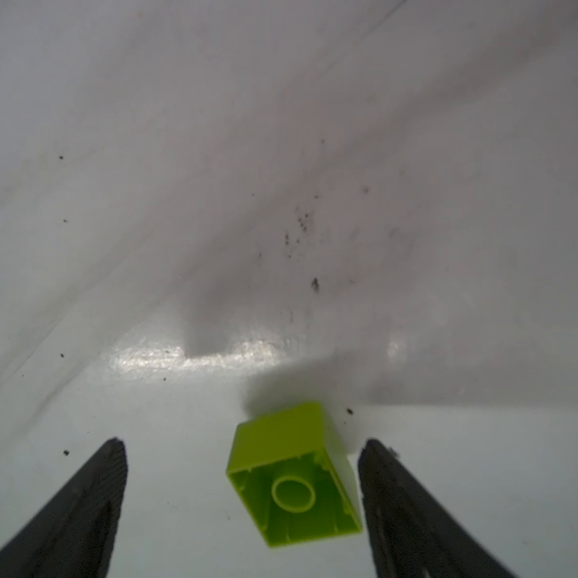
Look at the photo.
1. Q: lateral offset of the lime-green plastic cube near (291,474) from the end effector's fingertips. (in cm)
1.5 centimetres to the right, approximately.
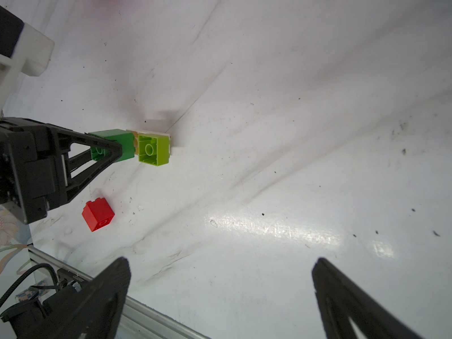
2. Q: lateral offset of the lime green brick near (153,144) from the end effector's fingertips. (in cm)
8.0 centimetres to the left, approximately.
